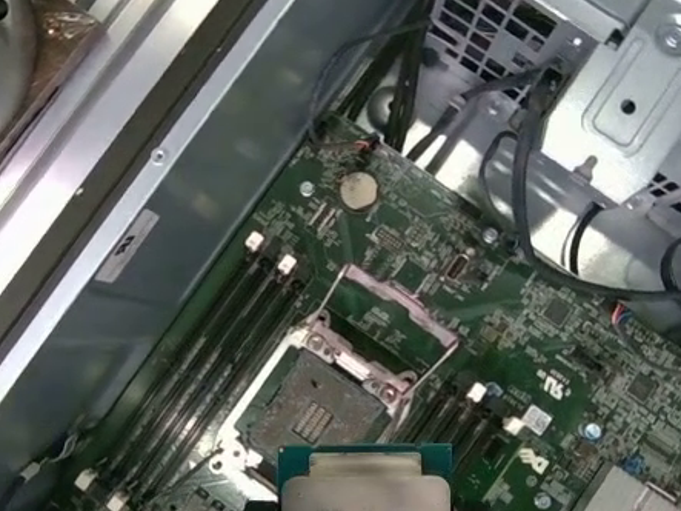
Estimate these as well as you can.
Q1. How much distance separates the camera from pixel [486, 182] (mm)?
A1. 344mm

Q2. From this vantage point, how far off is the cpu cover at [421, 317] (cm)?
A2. 32.1cm

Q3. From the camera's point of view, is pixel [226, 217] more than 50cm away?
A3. Nope

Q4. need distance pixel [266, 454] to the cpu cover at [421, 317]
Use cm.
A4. 10.7cm

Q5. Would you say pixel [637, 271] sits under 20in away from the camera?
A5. Yep

